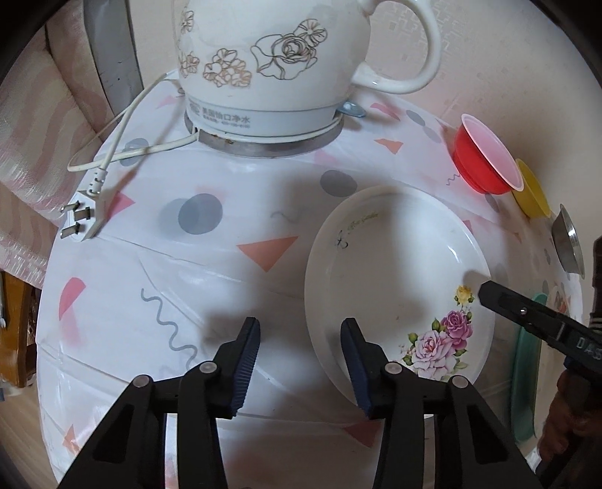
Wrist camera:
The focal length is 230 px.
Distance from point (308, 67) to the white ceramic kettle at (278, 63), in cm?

~1.8 centimetres

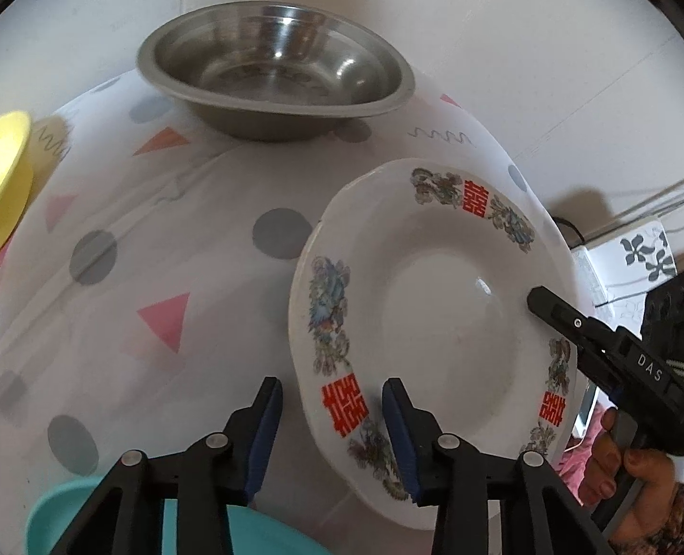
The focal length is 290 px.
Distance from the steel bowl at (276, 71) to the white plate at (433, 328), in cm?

~21.8 centimetres

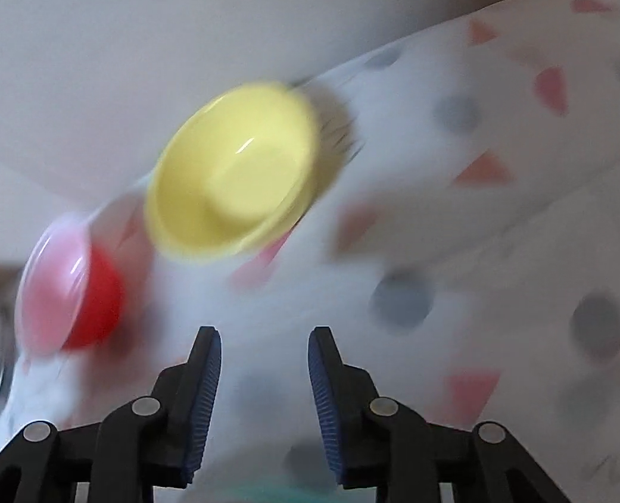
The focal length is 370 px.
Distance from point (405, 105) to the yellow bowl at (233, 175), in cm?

~12.6 centimetres

